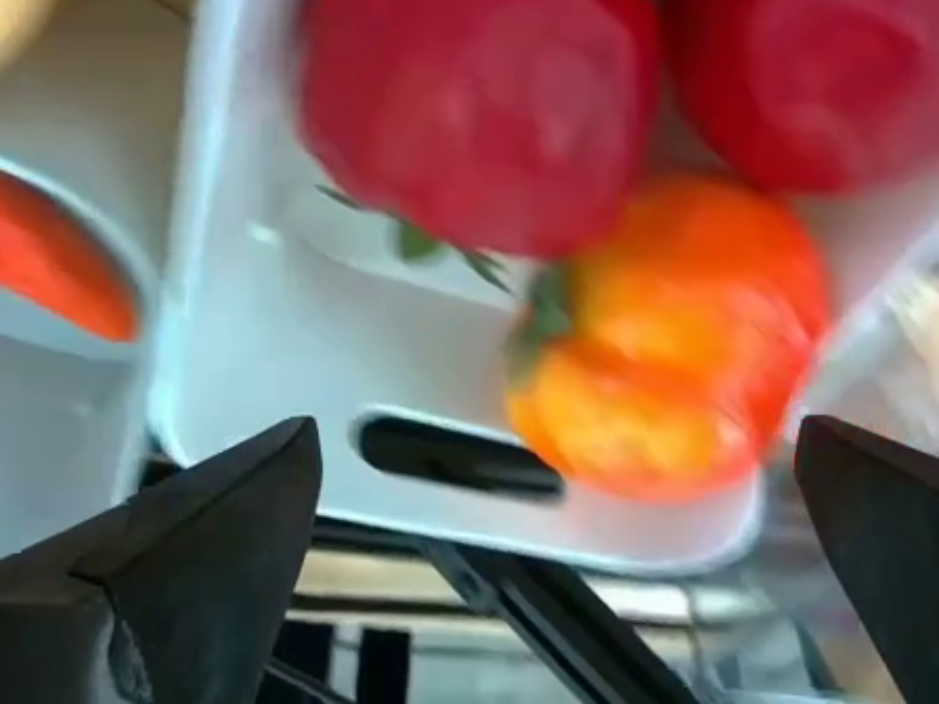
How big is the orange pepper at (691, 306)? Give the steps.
True span: about 7.5 cm
Endpoints: (592, 487), (754, 194)
Span in pixels = sqrt((754 - 592)^2 + (487 - 194)^2) = 335 px
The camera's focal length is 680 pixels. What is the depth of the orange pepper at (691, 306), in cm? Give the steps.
Depth = focal length * true span / span in pixels = 680 * 7.5 / 335 = 15.2 cm
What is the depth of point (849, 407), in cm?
25.8
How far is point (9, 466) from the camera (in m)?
0.199
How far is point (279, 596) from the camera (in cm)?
9.2
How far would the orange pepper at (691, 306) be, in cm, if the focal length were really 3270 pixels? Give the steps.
Depth = focal length * true span / span in pixels = 3270 * 7.5 / 335 = 73.2 cm
